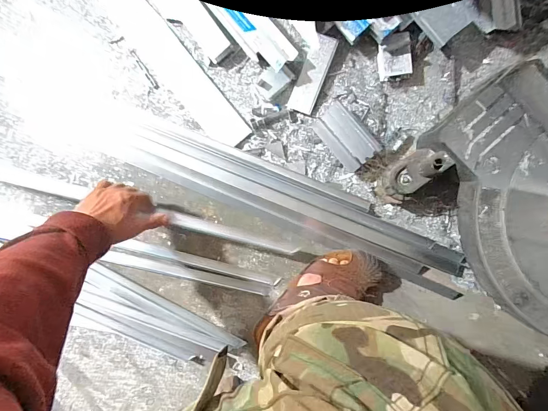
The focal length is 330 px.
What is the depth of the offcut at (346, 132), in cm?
55.7
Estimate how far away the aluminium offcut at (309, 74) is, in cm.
57.1
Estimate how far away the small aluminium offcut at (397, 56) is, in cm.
56.6
